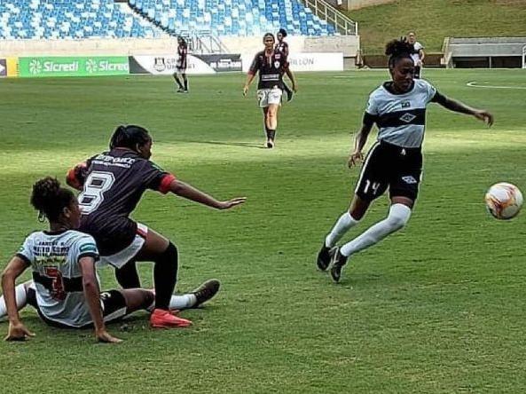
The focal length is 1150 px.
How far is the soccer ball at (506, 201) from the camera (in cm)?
873.4
